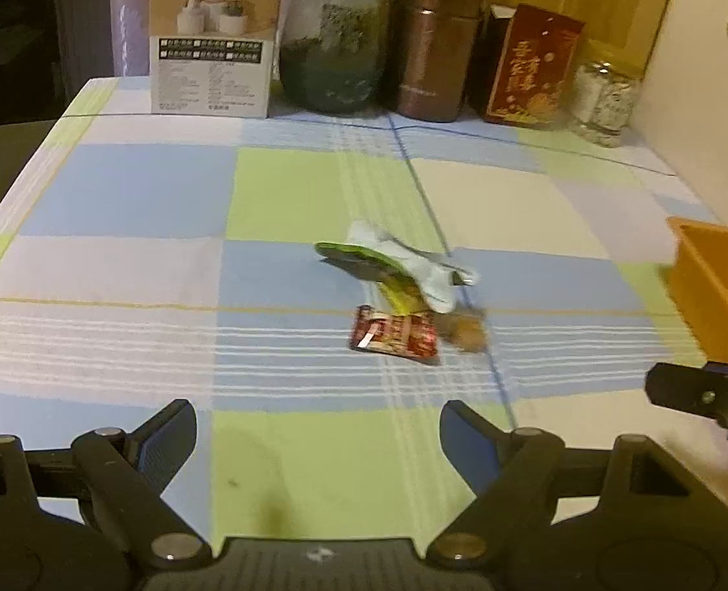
Q: ok so the spot at pixel <362, 296> and the spot at pixel <492, 154>, which one is further away from the camera in this shot
Answer in JSON.
A: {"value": "spot at pixel <492, 154>"}
Q: From where this photo was taken, how far away is the spot at pixel <308, 271>, in centimetres? Round it. Answer in JSON.
A: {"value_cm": 34}
Q: How far would I have to move to get from the spot at pixel <431, 364> to the spot at pixel <362, 296> in a straight line, in centimetres? Round it. Answer in JSON.
A: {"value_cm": 7}
Q: is the spot at pixel <371, 370> further away than 40 centimeters from cam
Answer in JSON.
A: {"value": false}
Q: In terms of distance from the camera, does the spot at pixel <431, 364> exceed the spot at pixel <569, 0>? Answer in JSON.
A: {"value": false}
Q: Find the distance between the spot at pixel <173, 281> and the camera. Use centimetres. Round it. Answer in JSON.
A: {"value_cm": 31}
